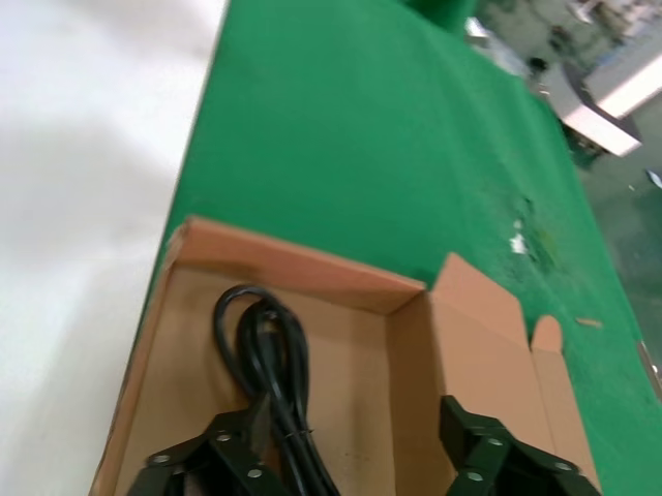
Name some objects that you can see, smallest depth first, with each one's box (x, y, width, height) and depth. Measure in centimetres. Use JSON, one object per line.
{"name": "black power cable", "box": [213, 285, 126, 211], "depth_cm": 25.4}
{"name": "open cardboard box", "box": [91, 218, 506, 278], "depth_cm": 32.2}

